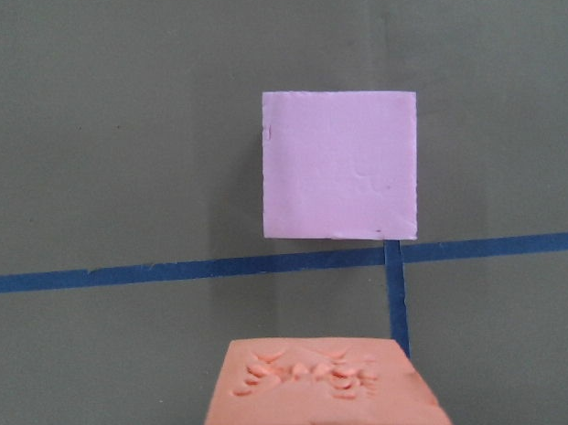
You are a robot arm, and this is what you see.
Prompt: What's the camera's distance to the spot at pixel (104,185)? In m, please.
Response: 0.232 metres

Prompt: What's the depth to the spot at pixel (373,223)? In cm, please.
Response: 17.1 centimetres

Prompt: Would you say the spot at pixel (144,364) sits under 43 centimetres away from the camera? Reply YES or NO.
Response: YES

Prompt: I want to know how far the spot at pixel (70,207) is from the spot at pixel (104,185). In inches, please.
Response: 0.9 inches

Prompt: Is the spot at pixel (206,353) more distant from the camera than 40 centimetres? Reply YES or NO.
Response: NO

